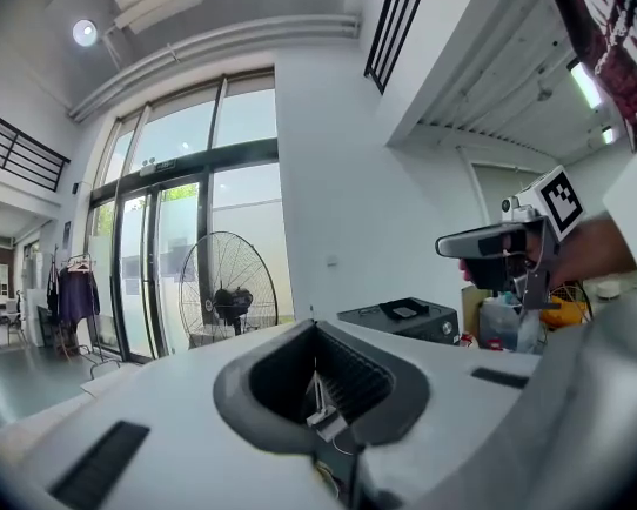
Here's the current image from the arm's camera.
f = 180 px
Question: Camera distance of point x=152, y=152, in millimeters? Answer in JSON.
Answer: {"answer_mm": 1792}

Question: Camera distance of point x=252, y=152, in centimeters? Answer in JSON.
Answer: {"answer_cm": 181}

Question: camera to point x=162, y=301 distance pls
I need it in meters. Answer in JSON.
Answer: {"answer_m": 1.69}

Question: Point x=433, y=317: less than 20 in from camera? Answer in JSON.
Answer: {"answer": false}

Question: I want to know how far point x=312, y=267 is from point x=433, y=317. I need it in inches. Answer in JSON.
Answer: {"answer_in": 39}

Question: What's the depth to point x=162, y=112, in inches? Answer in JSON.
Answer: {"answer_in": 73}

